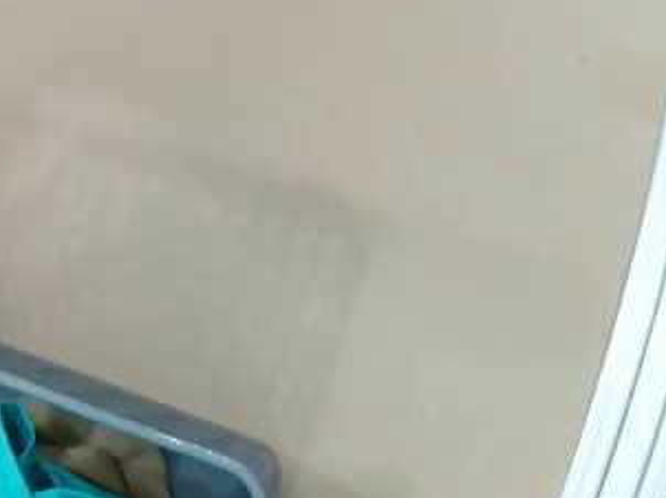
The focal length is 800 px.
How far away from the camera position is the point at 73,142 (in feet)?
1.51

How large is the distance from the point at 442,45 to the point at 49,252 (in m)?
0.26

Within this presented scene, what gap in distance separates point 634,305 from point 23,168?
17.35 inches

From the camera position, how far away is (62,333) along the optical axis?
0.45 meters

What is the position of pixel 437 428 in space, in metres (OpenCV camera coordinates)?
(0.059, 0.098, 0.432)

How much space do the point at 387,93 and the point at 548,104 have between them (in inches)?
3.66

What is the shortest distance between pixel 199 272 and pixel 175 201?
44 millimetres

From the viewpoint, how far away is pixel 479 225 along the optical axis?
44.3cm

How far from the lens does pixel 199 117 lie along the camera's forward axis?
458 mm

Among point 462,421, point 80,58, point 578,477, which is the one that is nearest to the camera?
point 462,421

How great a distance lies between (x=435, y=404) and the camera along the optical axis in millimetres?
434

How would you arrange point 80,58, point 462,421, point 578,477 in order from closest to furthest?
point 462,421, point 80,58, point 578,477

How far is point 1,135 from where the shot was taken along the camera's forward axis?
465 millimetres

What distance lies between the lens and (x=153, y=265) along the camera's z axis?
17.75 inches

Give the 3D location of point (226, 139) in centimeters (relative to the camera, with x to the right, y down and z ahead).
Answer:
(-6.1, -6.3, 45.6)

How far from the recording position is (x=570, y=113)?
0.45 m

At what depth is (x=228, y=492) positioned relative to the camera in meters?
0.43

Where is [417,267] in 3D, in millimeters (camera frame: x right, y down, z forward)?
(47, 10, 442)

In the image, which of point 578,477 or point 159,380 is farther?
point 578,477

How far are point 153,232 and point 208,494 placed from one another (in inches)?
6.05

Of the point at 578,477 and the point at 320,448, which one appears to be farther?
the point at 578,477

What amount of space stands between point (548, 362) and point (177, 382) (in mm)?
209

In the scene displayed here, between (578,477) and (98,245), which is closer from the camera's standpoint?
(98,245)
